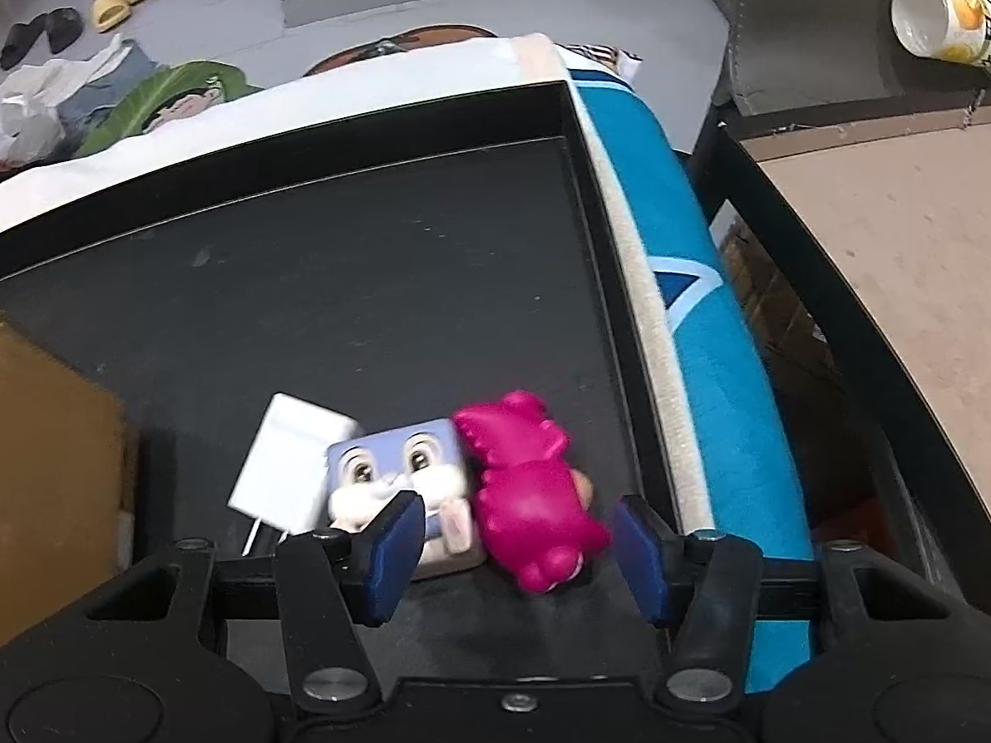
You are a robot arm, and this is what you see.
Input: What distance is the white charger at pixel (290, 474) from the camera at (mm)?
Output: 212 millimetres
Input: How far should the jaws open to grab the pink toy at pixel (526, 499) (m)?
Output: 0.03 metres
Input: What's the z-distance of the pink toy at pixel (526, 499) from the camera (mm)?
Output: 184 millimetres
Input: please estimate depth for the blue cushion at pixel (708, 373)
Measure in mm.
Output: 235 millimetres
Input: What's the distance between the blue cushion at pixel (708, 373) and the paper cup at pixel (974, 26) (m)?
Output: 0.34 metres
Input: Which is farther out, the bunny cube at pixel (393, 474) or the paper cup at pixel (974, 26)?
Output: the paper cup
